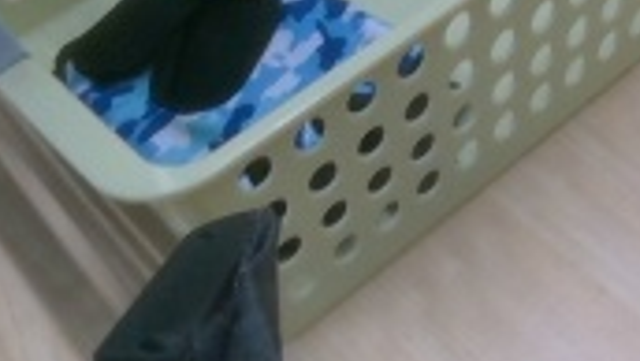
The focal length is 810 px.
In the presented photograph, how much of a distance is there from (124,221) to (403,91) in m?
0.121

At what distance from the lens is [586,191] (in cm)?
23.7

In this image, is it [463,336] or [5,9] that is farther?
[5,9]

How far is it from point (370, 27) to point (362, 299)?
9.0 cm

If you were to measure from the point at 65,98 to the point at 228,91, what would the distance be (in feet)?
0.249

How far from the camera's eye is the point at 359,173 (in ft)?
0.656

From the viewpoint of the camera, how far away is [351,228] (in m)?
0.211

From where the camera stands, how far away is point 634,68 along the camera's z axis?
0.863ft

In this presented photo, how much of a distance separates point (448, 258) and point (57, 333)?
4.68 inches

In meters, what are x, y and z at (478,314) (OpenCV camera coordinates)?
(0.044, 0.037, 0.220)

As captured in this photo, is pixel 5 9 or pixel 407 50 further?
pixel 5 9

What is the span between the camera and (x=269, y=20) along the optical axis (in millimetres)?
265

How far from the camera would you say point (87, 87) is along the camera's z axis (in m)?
0.272

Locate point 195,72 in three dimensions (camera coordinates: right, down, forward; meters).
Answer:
(-0.039, -0.035, 0.269)

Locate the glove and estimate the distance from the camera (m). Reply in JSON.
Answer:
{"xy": [225, 46], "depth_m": 0.271}

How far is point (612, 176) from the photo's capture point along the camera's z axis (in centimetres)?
23.8

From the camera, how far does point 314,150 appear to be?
0.604 feet

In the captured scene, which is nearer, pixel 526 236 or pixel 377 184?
pixel 377 184
